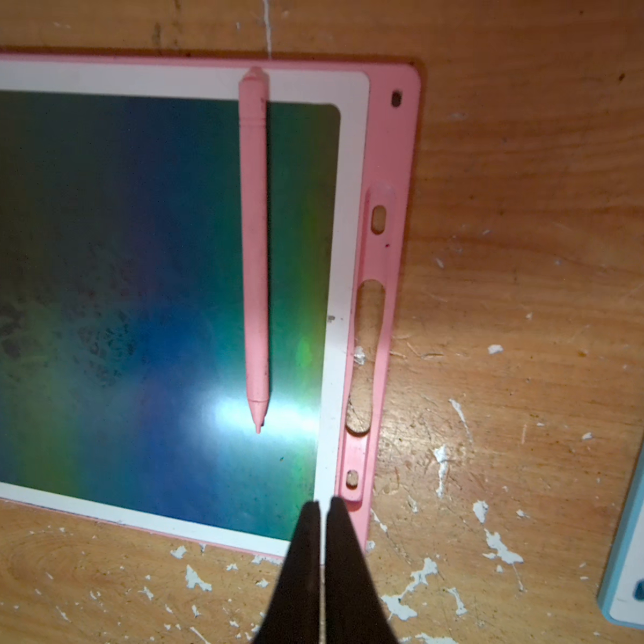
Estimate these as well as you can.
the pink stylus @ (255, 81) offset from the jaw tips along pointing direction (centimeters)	8.0
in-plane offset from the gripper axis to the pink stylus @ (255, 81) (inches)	left: 1.0, up: 3.9
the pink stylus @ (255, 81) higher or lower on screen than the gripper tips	higher
